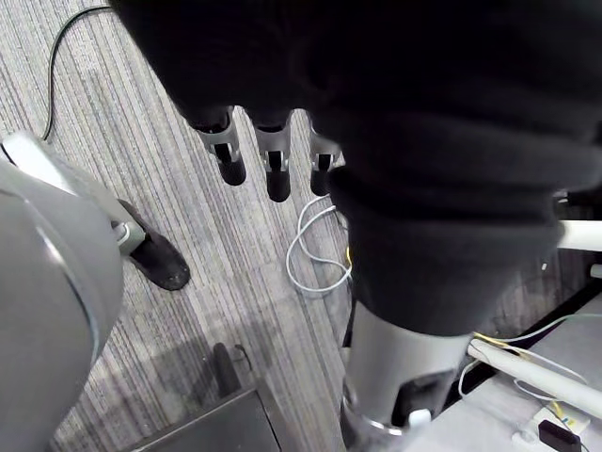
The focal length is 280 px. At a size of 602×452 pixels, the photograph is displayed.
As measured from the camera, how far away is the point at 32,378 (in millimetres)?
109

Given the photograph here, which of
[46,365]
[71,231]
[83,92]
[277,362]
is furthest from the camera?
[277,362]

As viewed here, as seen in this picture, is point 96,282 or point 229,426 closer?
point 96,282

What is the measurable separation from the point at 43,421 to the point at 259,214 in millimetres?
499

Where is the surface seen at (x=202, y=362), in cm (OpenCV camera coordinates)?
(-21.8, 25.3, 57.9)

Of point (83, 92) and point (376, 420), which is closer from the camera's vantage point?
point (376, 420)

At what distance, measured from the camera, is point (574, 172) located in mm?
42

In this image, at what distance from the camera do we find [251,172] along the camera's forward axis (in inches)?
23.40

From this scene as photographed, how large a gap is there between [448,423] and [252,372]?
0.52 meters

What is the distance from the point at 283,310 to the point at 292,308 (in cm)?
2.0

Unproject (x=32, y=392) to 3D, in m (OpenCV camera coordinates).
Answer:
(-0.110, 0.061, 0.109)

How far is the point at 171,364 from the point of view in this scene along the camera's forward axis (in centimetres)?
55.7

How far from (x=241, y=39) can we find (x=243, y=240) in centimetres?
55.6

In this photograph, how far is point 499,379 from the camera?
785mm

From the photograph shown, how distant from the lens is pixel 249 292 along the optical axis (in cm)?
60.2

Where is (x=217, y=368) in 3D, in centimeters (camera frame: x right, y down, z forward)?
(-18.9, 26.9, 58.5)

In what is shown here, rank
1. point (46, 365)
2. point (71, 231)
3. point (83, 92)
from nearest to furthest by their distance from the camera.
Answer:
point (46, 365) → point (71, 231) → point (83, 92)

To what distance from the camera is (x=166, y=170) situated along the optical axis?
542 mm

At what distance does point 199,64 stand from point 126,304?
58.1cm

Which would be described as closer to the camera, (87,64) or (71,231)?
(71,231)

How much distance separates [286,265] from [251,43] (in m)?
0.58

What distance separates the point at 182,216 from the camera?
21.55 inches

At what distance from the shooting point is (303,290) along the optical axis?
2.112 feet
